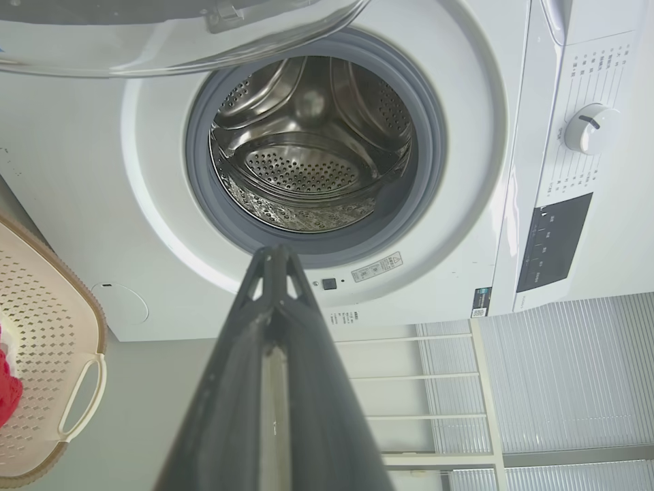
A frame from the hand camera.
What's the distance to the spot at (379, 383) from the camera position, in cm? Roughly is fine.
208 cm
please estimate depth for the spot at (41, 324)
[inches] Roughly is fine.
18 in
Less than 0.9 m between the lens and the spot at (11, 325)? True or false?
true
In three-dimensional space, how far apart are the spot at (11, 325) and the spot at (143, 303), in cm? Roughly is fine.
20 cm
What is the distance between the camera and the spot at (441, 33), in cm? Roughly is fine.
37 cm
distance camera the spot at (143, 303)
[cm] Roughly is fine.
58 cm
